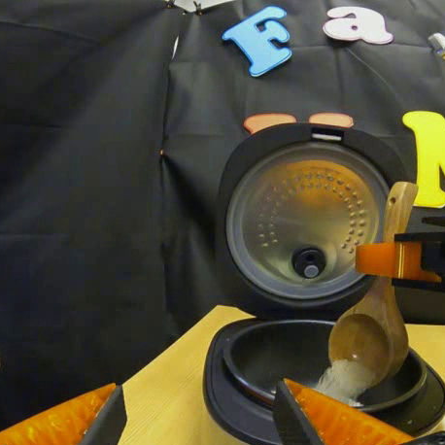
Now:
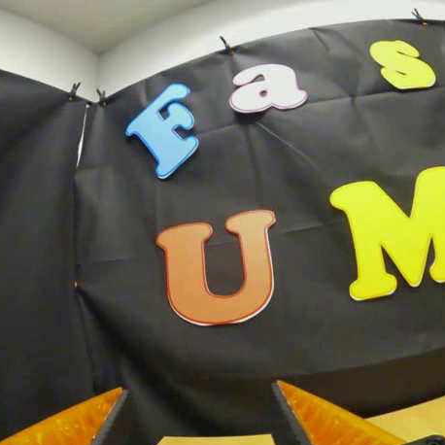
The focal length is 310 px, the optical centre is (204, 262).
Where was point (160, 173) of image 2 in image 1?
[253, 72]
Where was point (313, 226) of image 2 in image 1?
[384, 136]
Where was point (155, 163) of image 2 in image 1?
[249, 64]
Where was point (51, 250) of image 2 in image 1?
[142, 125]
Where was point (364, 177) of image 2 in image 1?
[434, 109]
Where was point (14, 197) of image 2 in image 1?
[113, 77]
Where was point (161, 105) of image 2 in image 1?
[259, 20]
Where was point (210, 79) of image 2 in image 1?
[305, 7]
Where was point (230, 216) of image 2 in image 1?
[314, 113]
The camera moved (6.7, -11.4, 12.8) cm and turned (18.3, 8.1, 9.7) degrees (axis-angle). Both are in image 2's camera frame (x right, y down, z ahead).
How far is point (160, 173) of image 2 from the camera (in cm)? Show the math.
Same point in image 1: (253, 72)
Lens distortion: too large to triangulate
Depth by eye ≈ 88.9 cm
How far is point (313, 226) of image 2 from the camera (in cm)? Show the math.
Same point in image 1: (384, 136)
Lens distortion: too large to triangulate
Depth by eye ≈ 69.1 cm
